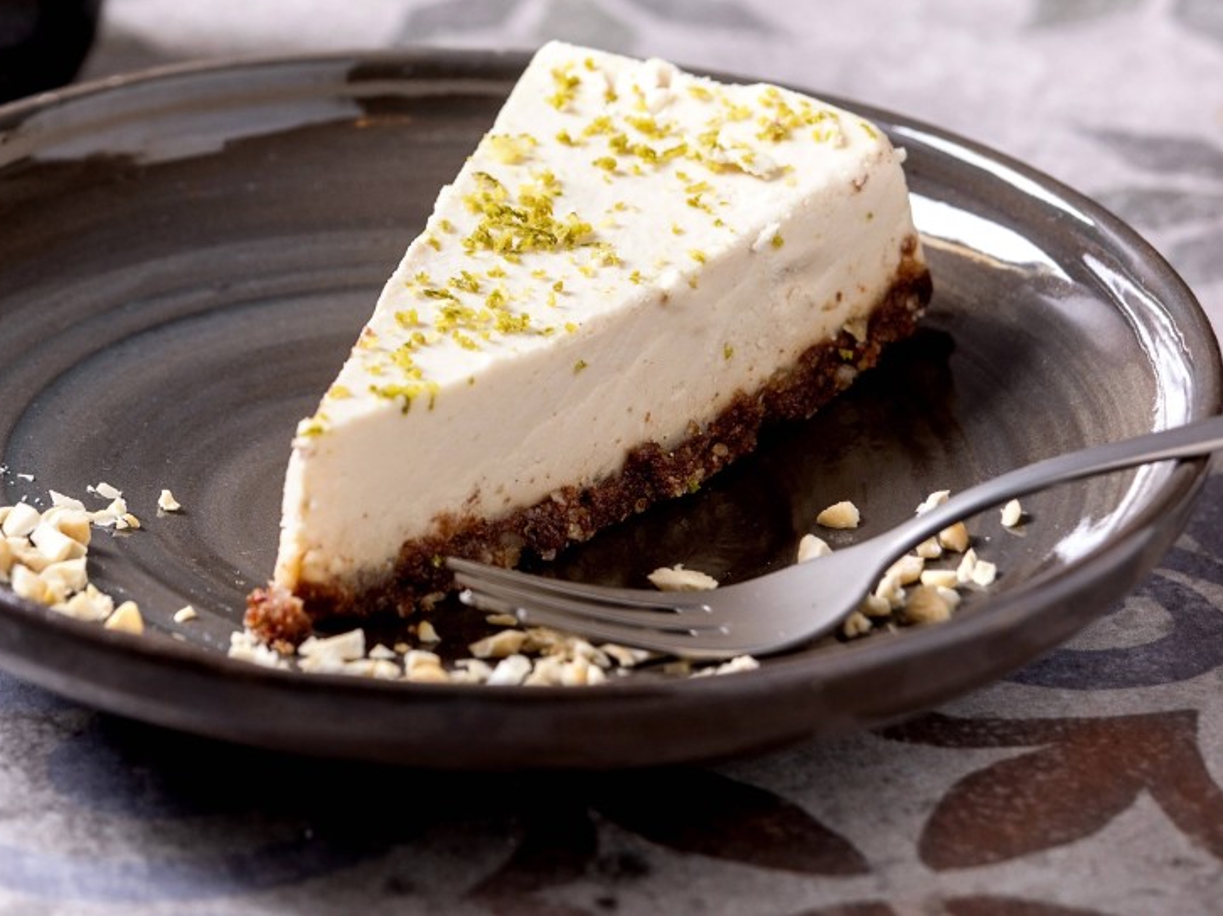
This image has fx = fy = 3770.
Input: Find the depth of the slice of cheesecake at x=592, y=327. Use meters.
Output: 0.517 meters.
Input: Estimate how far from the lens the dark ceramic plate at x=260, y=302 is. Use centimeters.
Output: 56.2 centimeters.
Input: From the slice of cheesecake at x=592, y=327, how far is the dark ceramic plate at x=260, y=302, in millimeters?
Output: 64 millimeters.
